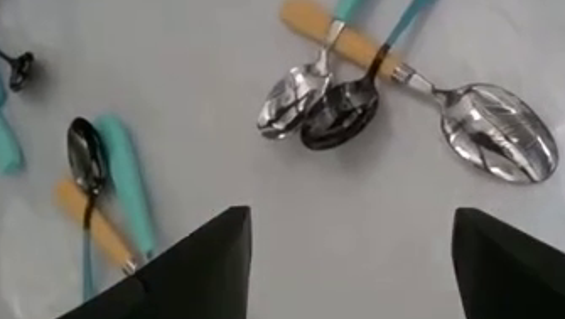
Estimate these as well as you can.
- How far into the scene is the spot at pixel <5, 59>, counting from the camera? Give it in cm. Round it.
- The camera is 47 centimetres from the spot at pixel <5, 59>.
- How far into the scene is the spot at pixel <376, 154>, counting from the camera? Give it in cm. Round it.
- The camera is 31 centimetres from the spot at pixel <376, 154>.
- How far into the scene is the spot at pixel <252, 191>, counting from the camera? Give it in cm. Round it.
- The camera is 34 centimetres from the spot at pixel <252, 191>.
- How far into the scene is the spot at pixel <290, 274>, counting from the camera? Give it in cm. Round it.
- The camera is 32 centimetres from the spot at pixel <290, 274>.
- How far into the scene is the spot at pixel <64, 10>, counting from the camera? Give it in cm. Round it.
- The camera is 46 centimetres from the spot at pixel <64, 10>.
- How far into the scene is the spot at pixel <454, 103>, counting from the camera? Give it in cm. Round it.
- The camera is 30 centimetres from the spot at pixel <454, 103>.
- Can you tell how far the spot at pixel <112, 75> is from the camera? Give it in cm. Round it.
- Depth: 42 centimetres.
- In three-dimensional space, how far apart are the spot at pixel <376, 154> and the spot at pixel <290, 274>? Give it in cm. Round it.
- approx 8 centimetres
